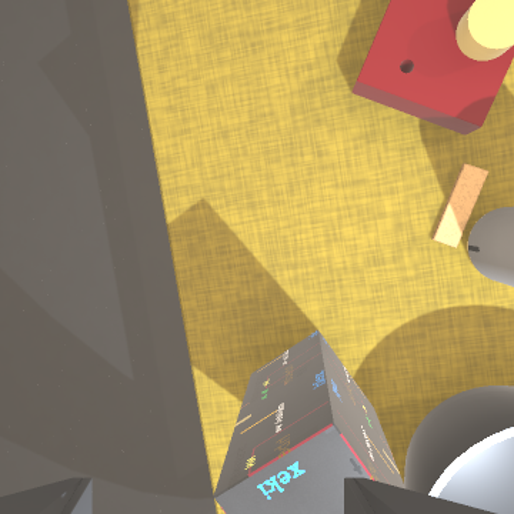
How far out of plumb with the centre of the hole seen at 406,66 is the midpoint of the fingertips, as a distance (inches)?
7.6
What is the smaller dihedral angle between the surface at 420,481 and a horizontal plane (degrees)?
85
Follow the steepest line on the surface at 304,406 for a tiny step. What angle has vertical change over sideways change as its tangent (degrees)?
90
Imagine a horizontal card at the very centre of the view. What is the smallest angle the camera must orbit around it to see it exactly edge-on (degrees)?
83
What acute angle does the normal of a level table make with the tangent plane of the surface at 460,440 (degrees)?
4
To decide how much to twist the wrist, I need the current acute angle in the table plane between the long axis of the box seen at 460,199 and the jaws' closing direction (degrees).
70
